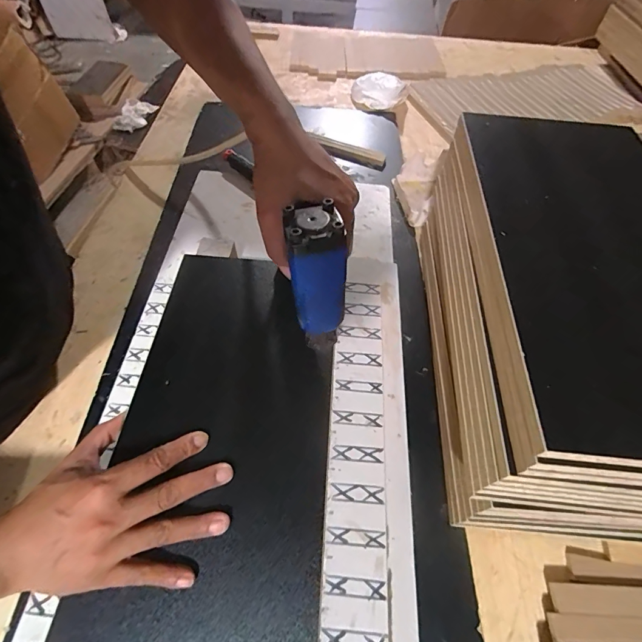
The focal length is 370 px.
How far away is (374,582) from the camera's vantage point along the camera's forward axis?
27.7 centimetres

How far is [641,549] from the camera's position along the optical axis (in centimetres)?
34.2

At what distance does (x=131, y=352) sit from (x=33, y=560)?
0.206m

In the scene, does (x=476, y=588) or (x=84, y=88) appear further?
(x=84, y=88)

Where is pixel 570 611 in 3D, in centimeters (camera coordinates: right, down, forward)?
(20.5, 23.9, 30.5)

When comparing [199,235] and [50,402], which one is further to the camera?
[199,235]

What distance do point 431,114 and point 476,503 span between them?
2.334ft

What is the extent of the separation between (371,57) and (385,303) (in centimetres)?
73.8

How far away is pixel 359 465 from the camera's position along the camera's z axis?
1.058 ft

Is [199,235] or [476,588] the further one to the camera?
[199,235]

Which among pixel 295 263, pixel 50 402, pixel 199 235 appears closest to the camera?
pixel 295 263

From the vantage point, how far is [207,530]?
282mm

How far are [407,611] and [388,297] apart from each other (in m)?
0.297

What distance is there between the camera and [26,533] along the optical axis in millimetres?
253

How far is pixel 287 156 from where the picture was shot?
270 millimetres

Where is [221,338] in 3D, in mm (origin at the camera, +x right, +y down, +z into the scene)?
(-106, 19, 395)

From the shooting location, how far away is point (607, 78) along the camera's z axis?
877mm

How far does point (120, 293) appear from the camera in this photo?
0.478 metres

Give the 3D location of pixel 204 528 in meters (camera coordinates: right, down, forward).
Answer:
(-0.088, 0.157, 0.281)

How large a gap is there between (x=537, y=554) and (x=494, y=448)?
0.176m

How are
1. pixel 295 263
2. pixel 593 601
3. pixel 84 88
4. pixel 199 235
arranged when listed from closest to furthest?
pixel 295 263 < pixel 593 601 < pixel 199 235 < pixel 84 88

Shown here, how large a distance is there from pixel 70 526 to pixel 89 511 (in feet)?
0.046

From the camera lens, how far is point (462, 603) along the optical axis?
1.044ft
